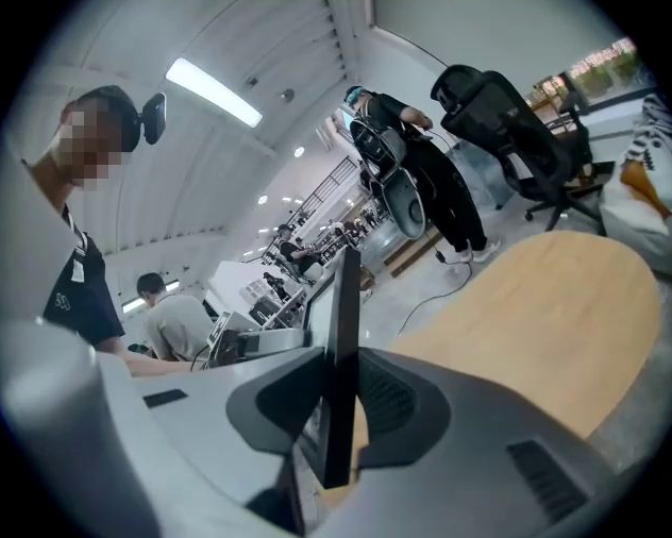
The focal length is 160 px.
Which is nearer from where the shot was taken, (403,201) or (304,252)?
(403,201)

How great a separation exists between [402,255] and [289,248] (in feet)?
5.259

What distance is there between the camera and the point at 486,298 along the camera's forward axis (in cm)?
34.6

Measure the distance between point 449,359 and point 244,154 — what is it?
294.6 cm

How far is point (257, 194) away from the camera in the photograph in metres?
2.580

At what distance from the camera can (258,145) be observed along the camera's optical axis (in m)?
1.821

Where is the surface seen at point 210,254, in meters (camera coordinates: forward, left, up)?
(2.958, 2.714, 0.312)

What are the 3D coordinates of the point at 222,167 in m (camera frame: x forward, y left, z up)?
(1.770, 1.592, 1.424)

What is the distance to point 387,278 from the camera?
221.2 centimetres

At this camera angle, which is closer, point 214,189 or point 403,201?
point 403,201

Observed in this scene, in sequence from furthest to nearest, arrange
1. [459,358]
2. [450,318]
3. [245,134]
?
[245,134], [450,318], [459,358]

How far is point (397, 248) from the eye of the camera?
87.88 inches

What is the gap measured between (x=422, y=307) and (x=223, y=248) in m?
3.678

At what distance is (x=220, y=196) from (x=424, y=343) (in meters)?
3.087

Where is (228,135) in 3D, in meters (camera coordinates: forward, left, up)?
(1.426, 1.335, 1.643)

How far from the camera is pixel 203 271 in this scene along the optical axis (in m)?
3.009

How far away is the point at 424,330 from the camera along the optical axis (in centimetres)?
45.9

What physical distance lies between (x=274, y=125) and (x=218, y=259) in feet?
9.265

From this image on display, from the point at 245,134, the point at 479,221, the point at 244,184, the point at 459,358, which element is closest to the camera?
the point at 459,358

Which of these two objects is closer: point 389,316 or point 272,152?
point 389,316

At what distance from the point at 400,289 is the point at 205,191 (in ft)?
9.696

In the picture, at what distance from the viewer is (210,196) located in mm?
1976

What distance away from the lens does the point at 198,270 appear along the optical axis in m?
2.944
